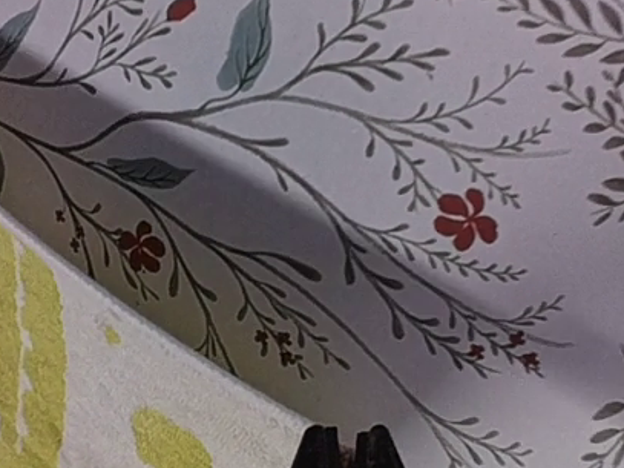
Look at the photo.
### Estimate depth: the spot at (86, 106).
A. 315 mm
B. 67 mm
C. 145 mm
C

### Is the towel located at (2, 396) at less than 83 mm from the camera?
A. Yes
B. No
B

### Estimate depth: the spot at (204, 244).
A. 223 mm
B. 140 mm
B

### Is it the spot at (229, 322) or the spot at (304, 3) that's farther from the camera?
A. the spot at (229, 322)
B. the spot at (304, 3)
A

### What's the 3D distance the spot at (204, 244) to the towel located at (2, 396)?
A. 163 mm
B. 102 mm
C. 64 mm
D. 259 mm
B

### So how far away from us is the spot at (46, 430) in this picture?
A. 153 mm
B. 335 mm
A

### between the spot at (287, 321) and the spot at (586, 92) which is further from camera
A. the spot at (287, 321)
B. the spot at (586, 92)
A

